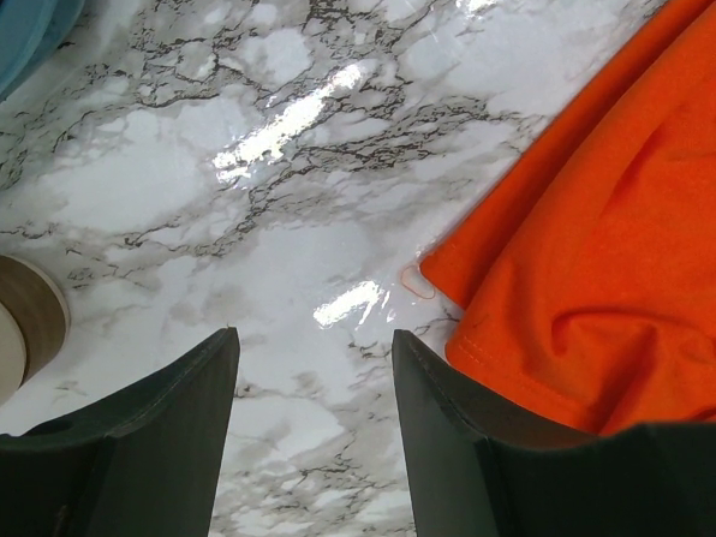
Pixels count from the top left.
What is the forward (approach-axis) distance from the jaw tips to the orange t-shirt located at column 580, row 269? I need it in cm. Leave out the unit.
7.0
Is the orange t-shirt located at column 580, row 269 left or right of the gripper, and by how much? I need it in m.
right 0.127
